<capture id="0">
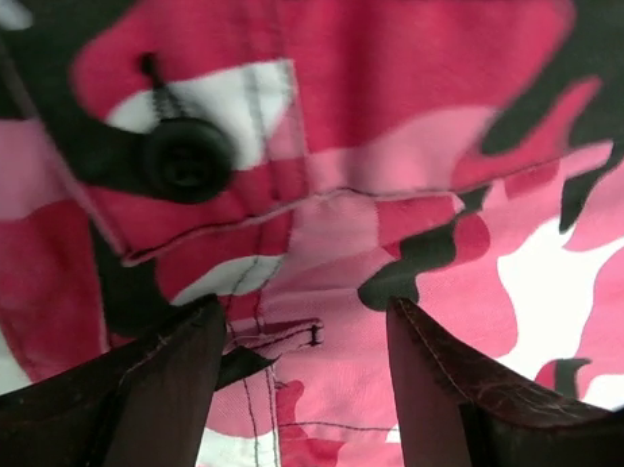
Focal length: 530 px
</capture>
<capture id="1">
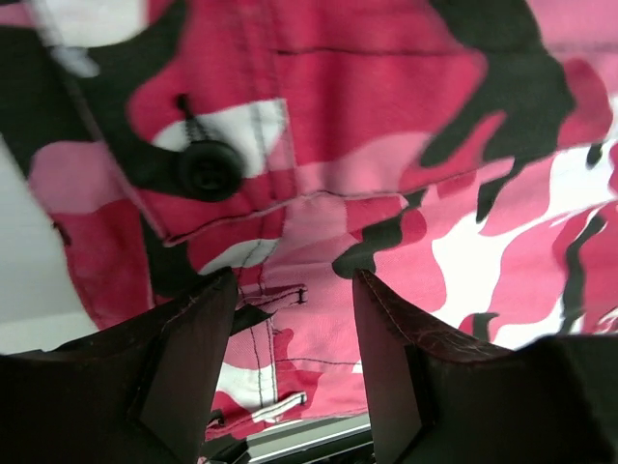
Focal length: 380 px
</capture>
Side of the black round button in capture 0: left.
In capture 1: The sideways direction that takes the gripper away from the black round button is right.
